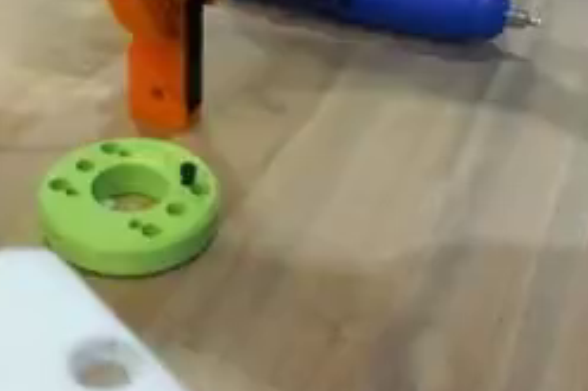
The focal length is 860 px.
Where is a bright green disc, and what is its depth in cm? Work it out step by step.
Position in the image: (131, 190)
Edges: (39, 207), (216, 207)
Apparent size = 216 − 39 = 177 px
Physical size ≈ 8.4 cm
Depth = focal length × physical size ÷ apparent size = 860 × 8.4 ÷ 177 = 40.8 cm
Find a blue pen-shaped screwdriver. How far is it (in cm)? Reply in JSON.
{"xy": [404, 1], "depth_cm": 57.1}
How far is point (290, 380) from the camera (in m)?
0.355
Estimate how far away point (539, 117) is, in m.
0.519
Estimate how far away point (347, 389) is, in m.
0.352
